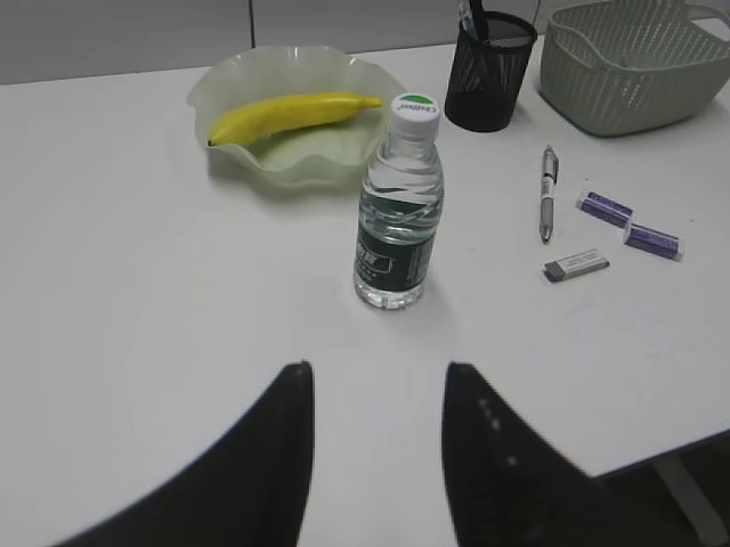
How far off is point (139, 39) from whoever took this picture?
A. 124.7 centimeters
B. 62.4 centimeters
B.
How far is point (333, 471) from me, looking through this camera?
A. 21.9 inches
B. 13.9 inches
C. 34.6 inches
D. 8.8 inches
B.
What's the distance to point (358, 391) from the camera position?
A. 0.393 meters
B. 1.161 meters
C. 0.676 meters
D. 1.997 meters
A.
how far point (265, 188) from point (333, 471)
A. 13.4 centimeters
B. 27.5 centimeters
B.
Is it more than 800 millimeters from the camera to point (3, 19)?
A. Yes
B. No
B.
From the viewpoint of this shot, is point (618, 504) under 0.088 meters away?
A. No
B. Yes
B.
